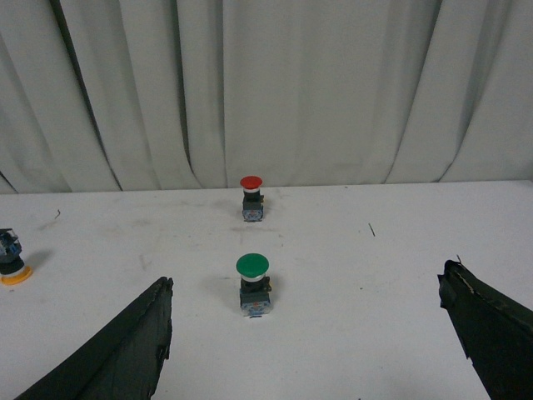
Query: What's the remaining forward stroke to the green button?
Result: 0.242 metres
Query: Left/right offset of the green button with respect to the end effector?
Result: left by 0.026 metres
